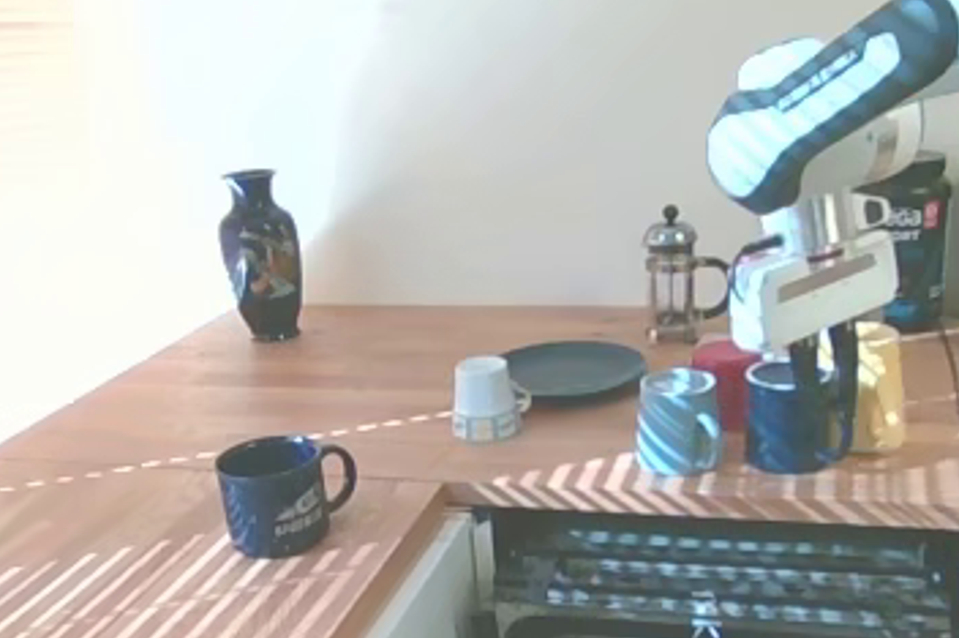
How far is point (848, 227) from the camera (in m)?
0.957
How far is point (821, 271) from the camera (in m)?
0.985
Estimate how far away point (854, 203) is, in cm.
96.2
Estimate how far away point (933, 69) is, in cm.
68.2
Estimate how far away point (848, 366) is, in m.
1.026
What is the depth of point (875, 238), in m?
1.010
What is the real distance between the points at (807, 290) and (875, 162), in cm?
14.8
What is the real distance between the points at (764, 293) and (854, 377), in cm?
15.3
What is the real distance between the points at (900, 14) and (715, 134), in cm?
19.0
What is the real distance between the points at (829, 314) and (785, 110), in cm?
26.0
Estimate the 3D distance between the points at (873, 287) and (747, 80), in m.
0.232
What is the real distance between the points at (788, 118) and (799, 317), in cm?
23.1
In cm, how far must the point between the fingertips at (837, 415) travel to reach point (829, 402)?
3.1
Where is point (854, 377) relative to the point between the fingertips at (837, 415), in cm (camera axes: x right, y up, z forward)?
1.3, 3.6, -1.0
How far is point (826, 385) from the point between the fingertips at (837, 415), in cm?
4.4
